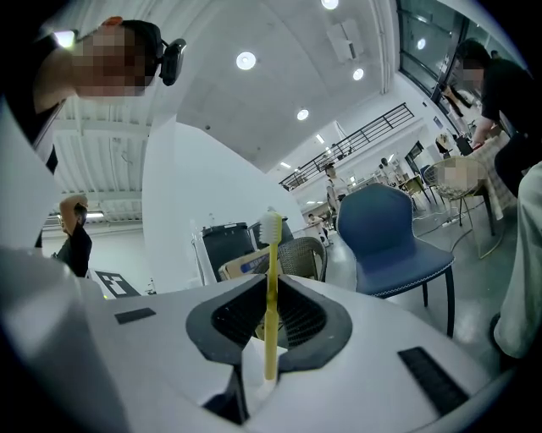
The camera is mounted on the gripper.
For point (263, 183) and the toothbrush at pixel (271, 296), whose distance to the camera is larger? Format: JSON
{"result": "point (263, 183)"}

